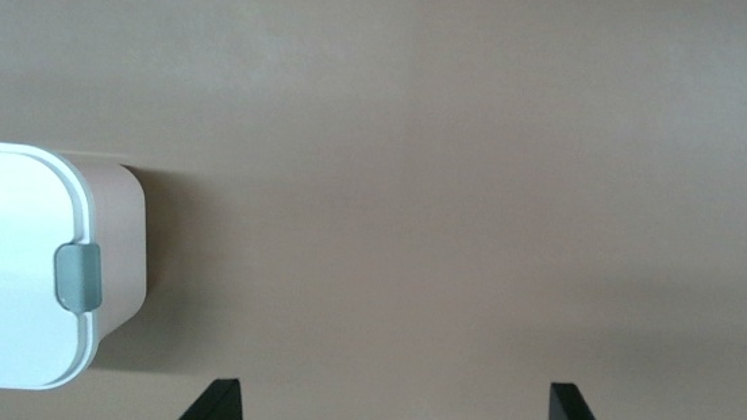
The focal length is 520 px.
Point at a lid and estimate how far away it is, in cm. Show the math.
Position in the image: (49, 250)
Edges: (50, 153), (50, 386)
Apparent span = 386 - 153 = 233 px
Real span ≈ 22.5 cm
Distance = focal length × real span / apparent span = 520 × 22.5 / 233 = 50.2 cm
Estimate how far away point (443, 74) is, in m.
0.599
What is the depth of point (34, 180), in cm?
47.7
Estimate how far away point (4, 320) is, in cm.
49.0
